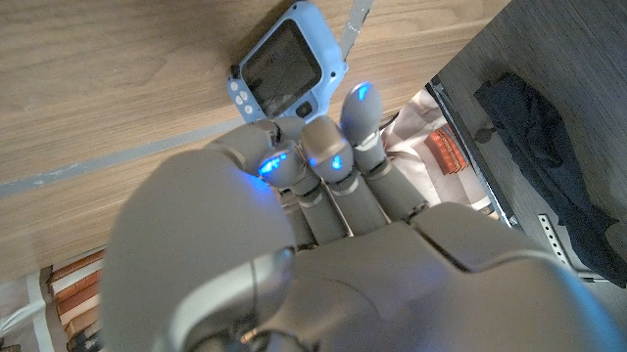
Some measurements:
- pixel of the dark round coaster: can't see any dark round coaster
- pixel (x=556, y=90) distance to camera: 1.28 m
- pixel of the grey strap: (x=357, y=18)
